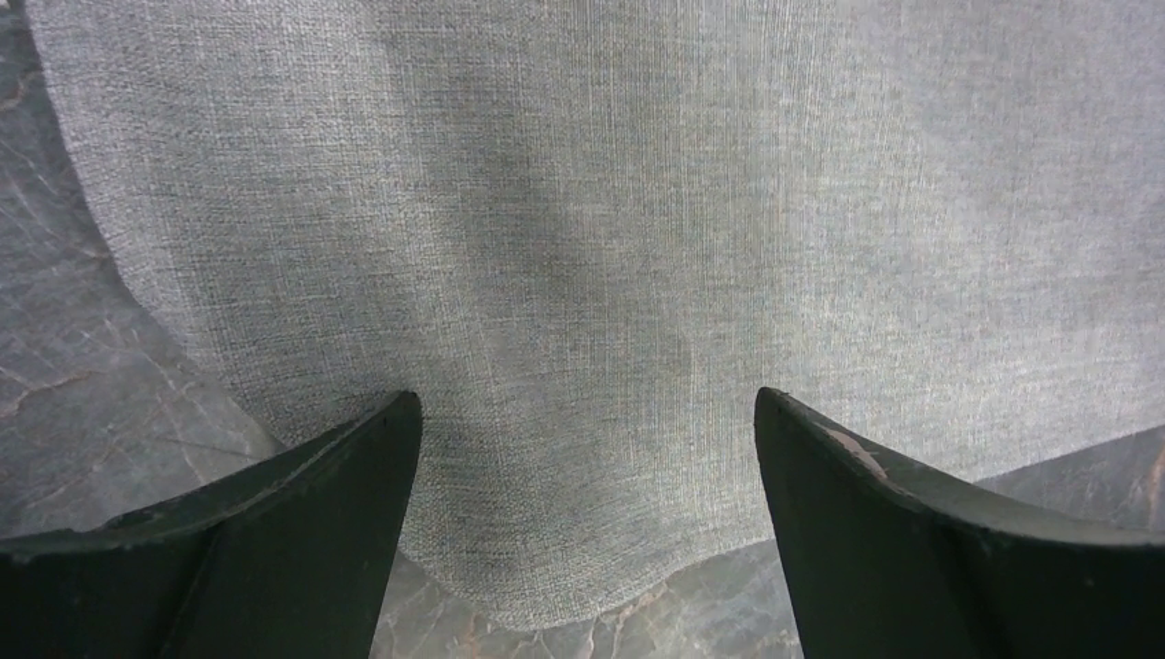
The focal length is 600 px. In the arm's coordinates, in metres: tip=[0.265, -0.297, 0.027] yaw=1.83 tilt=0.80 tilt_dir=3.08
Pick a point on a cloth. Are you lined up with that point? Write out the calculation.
Cloth: pixel (580, 216)
Going straight down, the gripper lands at: (565, 390)
Gap right in the image ~ 0.005 m
Gap up in the image ~ 0.048 m
Image right, in the arm's axes = (cos(yaw), sin(yaw)) = (cos(1.83), sin(1.83)) = (-0.256, 0.967)
Image up, in the arm's axes = (-sin(yaw), cos(yaw)) = (-0.967, -0.256)
Move = gap right * image right + gap up * image up = 0.005 * (-0.256, 0.967) + 0.048 * (-0.967, -0.256) = (-0.048, -0.007) m
Goal = tip + move = (0.265, -0.297) + (-0.048, -0.007) = (0.217, -0.304) m
Distance to move = sqrt((-0.048)**2 + (-0.007)**2) = 0.049 m
Lined up (within 0.02 m)? 0.049 >= 0.02, so no
